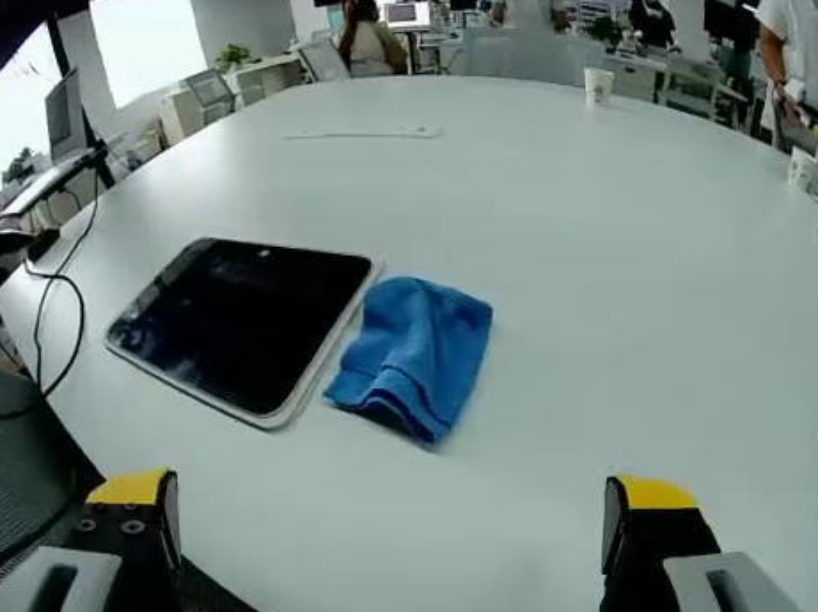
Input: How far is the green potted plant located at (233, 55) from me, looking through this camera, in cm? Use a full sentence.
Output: Relative to the camera, the green potted plant located at (233, 55) sits at a depth of 340.9 centimeters.
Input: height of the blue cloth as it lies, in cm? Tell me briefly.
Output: The blue cloth stands 2.5 centimeters high.
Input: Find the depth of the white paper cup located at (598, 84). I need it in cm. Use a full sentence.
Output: The white paper cup located at (598, 84) has a depth from the camera of 60.0 centimeters.
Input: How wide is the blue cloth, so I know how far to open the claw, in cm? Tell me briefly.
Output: Width-wise, the blue cloth comes in at 7.8 centimeters.
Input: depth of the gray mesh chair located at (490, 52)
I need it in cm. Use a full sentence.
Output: The distance from the camera to the gray mesh chair located at (490, 52) is 87.8 centimeters.
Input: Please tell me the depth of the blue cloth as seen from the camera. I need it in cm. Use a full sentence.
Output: The distance from the camera to the blue cloth is 19.6 centimeters.
